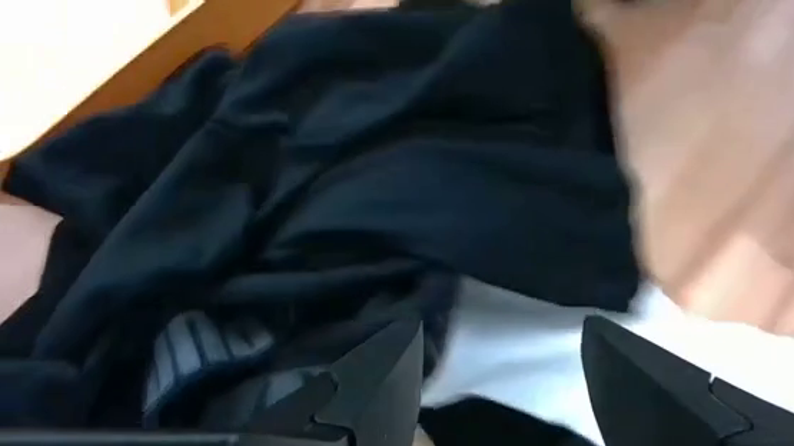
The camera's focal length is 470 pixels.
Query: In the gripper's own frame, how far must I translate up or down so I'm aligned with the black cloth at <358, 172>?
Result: 0.030 meters up.
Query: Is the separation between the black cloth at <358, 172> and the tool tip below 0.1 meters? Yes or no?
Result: Yes.
